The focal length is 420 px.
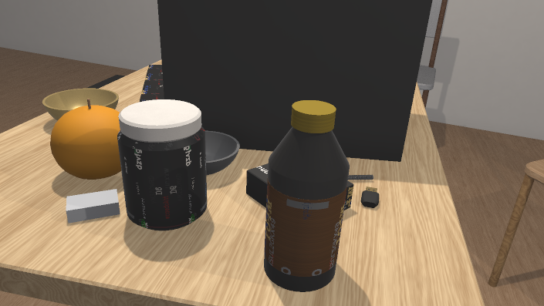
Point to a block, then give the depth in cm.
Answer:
(92, 206), 38.6 cm

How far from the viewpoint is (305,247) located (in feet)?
0.975

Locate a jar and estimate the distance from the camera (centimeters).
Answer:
(163,163), 34.3 centimeters

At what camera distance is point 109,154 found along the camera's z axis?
1.384 feet

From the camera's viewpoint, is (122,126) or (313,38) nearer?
(122,126)

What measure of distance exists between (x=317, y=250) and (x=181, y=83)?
11.60 inches

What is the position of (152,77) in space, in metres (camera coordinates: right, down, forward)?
(-0.187, -0.119, 0.666)

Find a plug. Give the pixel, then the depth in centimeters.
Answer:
(369, 197), 42.5 centimeters

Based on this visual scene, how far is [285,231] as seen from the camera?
0.972ft

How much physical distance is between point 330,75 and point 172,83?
7.48 inches

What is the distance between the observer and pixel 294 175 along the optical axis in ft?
0.908

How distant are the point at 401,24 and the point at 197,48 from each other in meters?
0.233

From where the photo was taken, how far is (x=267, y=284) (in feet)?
1.058

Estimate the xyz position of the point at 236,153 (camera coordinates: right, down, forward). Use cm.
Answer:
(-3.9, 0.0, 46.4)

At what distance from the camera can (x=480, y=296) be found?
0.317 metres

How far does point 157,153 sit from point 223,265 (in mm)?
104

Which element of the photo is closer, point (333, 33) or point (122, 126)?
point (122, 126)

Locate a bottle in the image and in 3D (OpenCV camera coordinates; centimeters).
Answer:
(305, 200), at (2.3, 3.2, 28.0)

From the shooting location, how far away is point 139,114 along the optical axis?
0.353m

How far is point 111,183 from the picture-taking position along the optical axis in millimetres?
448

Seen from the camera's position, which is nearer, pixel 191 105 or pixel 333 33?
pixel 191 105
